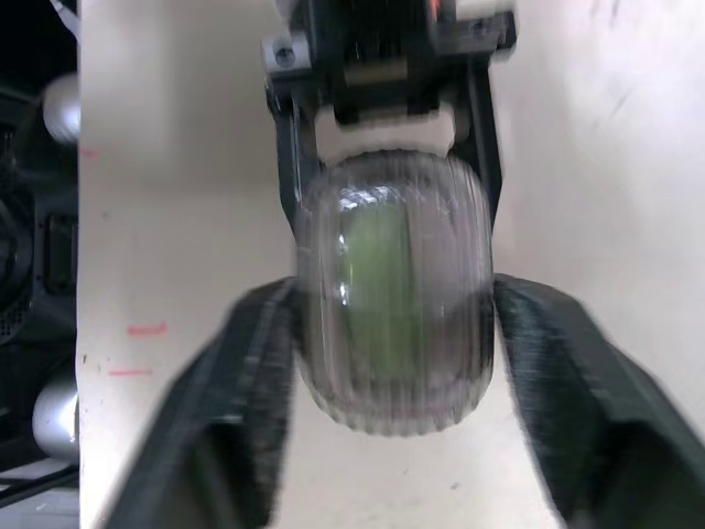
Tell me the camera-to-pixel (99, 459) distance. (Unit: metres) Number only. 0.202
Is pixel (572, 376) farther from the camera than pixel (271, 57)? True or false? False.
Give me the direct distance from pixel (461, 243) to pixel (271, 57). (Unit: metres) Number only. 0.074
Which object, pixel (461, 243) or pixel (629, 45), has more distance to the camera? pixel (629, 45)
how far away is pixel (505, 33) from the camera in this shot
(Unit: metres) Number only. 0.113
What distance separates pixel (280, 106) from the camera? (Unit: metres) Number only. 0.126
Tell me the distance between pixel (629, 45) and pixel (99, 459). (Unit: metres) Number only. 0.314
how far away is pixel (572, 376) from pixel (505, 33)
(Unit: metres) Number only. 0.092
